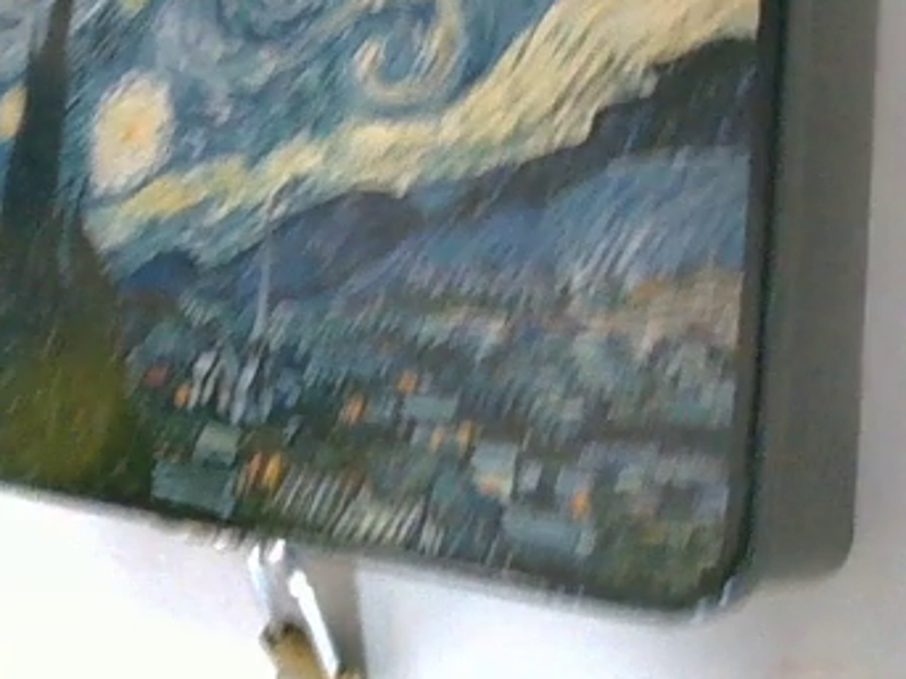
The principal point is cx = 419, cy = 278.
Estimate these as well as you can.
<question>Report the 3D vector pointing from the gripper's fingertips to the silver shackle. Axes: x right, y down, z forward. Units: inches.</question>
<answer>[-1.3, 2.2, 7.5]</answer>
